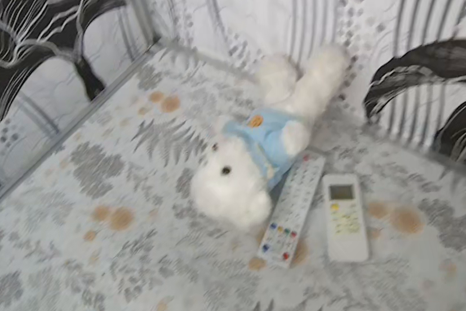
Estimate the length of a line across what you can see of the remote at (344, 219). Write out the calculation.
Real size ≈ 12.6 cm
Edges: (341, 174), (348, 261)
Apparent size = √((348 − 341)² + (261 − 174)²) = 87 px
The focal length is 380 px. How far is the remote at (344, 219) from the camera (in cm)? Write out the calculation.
Distance from the camera = focal length × real size / apparent size = 380 × 12.6 / 87 = 55.0 cm
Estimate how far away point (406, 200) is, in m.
0.57
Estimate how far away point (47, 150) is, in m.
0.75
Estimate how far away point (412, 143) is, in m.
0.64
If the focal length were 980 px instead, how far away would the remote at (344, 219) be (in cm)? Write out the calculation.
Distance from the camera = focal length × real size / apparent size = 980 × 12.6 / 87 = 141.9 cm
